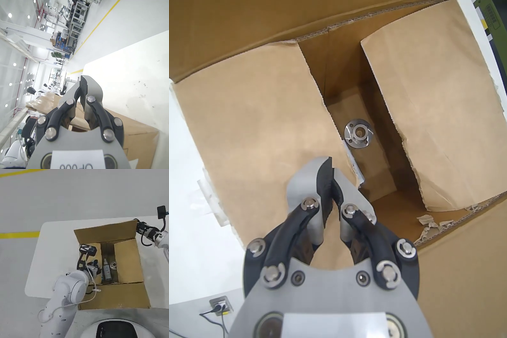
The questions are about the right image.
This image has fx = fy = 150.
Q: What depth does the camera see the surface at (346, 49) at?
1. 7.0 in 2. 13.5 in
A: 1
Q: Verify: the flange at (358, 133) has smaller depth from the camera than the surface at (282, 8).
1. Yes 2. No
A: 2
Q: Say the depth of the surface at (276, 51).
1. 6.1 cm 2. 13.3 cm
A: 2
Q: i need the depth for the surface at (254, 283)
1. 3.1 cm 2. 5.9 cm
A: 2
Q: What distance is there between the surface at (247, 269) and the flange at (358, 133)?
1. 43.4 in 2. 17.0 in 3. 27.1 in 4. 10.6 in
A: 4
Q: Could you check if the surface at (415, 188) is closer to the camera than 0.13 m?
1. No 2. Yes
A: 1
